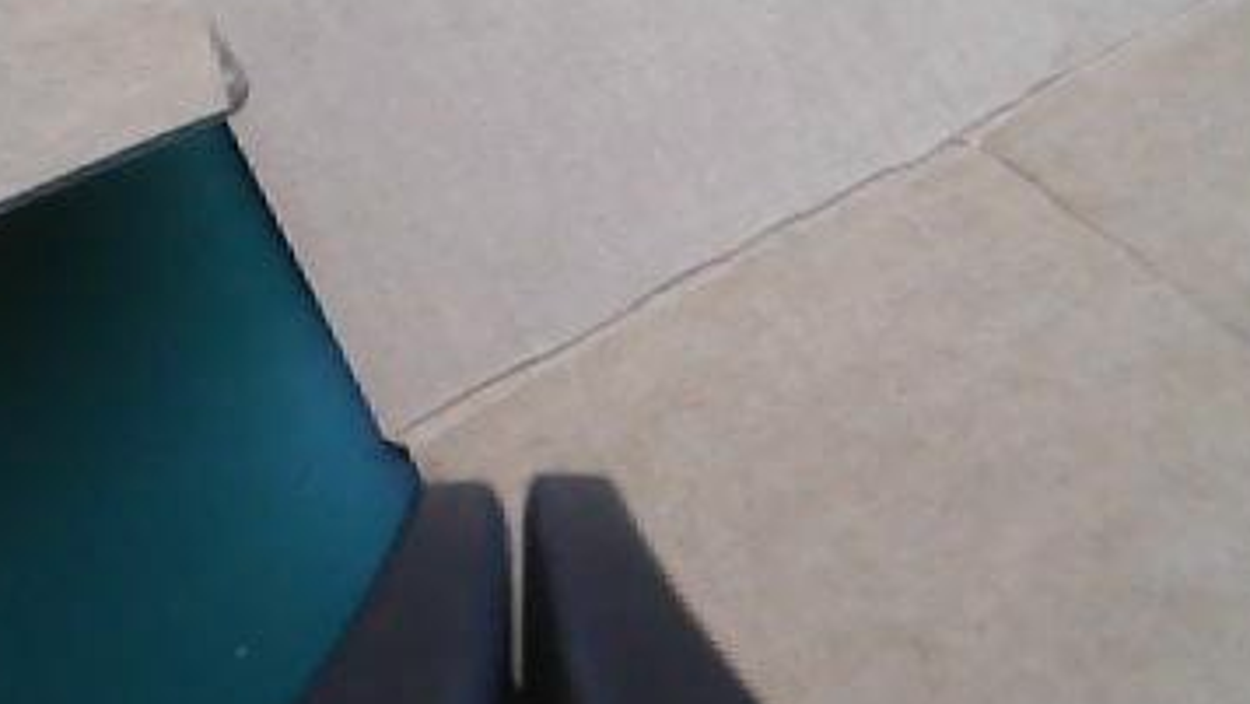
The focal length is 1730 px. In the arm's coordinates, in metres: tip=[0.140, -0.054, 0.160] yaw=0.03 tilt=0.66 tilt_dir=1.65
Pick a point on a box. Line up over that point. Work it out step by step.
Box: pixel (1041, 555)
Spot straight below the gripper: (550, 640)
Gap right in the picture ≈ 0.058 m
Gap up in the picture ≈ 0.008 m
Picture right, in the arm's axes = (cos(yaw), sin(yaw)) = (cos(0.03), sin(0.03)) = (1.000, 0.030)
Picture up, in the arm's axes = (-sin(yaw), cos(yaw)) = (-0.030, 1.000)
Move = gap right · picture right + gap up · picture up = 0.058 · (1.000, 0.030) + 0.008 · (-0.030, 1.000) = (0.058, 0.010) m
New position = tip + move = (0.140, -0.054) + (0.058, 0.010) = (0.198, -0.044) m
Length of the move = √(0.058² + 0.010²) = 0.059 m
Lined up before the move (within 0.02 m)? 0.059 ≥ 0.02, so no
